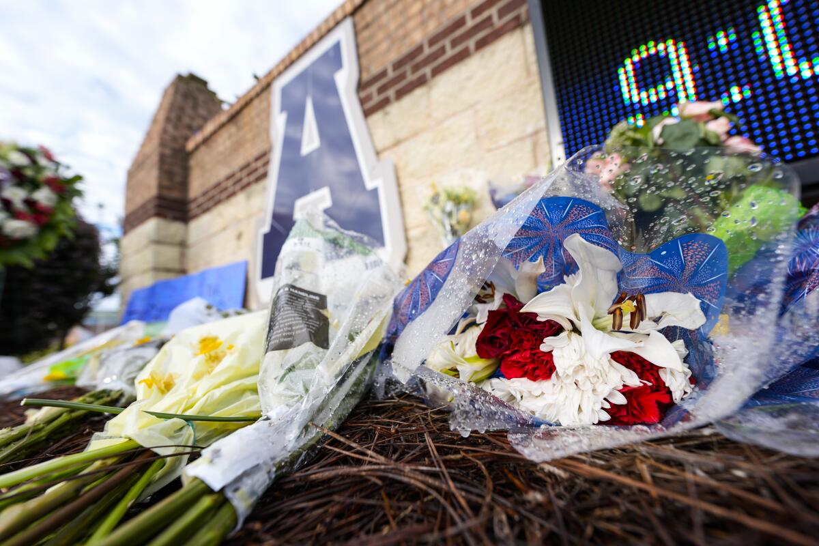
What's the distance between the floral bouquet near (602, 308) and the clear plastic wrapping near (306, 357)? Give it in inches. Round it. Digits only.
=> 11
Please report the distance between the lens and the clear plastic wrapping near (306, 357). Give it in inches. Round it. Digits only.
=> 15
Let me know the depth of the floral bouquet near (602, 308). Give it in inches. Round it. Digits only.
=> 12
